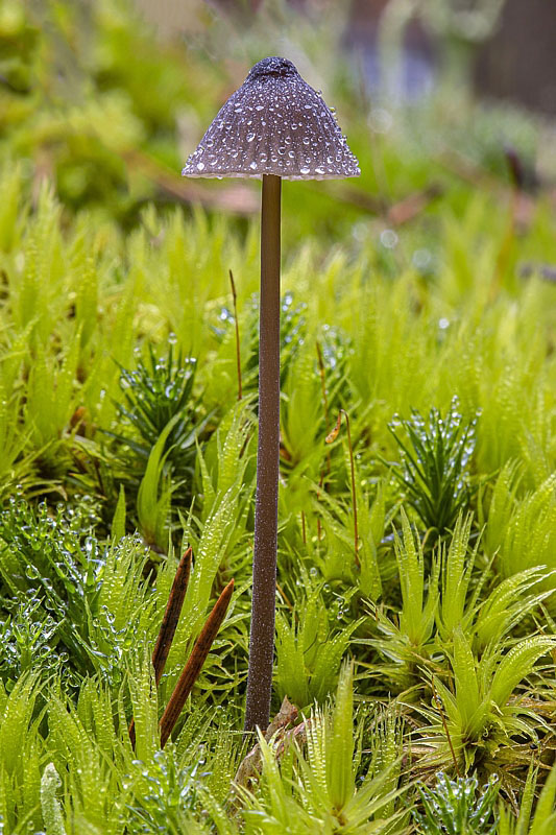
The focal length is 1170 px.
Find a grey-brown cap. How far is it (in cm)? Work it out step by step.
Position in the image: (273, 130)
Opposite edges: (204, 135), (340, 130)
Apparent span = √((340 − 204)² + (135 − 130)²) = 136 px
Actual span ≈ 1.1 cm
Depth = focal length × actual span ÷ apparent span = 1170 × 1.1 ÷ 136 = 9.5 cm
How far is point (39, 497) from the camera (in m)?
0.127
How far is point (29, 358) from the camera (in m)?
0.131
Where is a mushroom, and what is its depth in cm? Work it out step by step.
Position in the image: (270, 151)
Opposite edges: (260, 725), (275, 57)
Apparent span = √((275 − 260)² + (725 − 57)²) = 668 px
Actual span ≈ 5.6 cm
Depth = focal length × actual span ÷ apparent span = 1170 × 5.6 ÷ 668 = 9.8 cm
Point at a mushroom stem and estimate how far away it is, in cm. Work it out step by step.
Position in the image: (265, 462)
Opposite edges: (261, 730), (273, 174)
Apparent span = √((273 − 261)² + (730 − 174)²) = 556 px
Actual span ≈ 4.9 cm
Depth = focal length × actual span ÷ apparent span = 1170 × 4.9 ÷ 556 = 10.3 cm
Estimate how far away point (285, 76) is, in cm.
10.0
